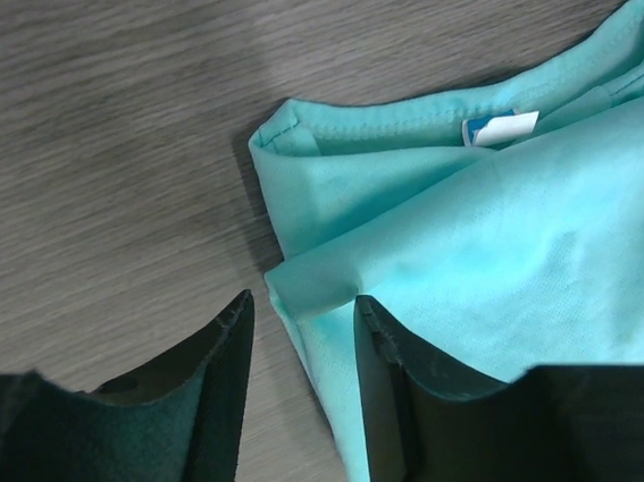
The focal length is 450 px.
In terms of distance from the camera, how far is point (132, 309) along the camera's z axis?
176mm

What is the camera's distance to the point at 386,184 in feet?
0.574

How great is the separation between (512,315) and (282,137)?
0.129 metres

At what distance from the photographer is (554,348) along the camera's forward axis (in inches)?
8.25

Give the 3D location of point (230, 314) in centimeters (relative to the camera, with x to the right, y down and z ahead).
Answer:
(-2.5, 2.0, 11.9)

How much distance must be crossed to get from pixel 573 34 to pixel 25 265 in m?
0.238

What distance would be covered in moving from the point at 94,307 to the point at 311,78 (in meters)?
0.121

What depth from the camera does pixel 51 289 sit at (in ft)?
0.535

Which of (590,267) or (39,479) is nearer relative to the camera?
(39,479)

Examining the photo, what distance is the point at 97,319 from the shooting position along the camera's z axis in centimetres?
17.3

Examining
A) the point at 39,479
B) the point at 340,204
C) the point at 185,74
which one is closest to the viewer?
the point at 39,479

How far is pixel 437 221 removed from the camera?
0.167 m

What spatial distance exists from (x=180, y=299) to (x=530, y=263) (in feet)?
0.493

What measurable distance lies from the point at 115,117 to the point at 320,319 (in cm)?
10.1

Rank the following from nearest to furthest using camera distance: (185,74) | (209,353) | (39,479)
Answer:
1. (39,479)
2. (209,353)
3. (185,74)

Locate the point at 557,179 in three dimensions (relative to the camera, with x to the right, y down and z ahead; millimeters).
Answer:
(92, -24, 176)

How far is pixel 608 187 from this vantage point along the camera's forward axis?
0.187 metres

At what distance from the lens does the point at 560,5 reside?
0.185 m

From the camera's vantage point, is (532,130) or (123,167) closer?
(123,167)

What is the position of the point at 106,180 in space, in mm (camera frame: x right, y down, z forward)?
(-76, -21, 155)

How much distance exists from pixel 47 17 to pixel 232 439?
133 mm

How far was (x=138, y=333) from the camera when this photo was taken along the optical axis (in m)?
0.181
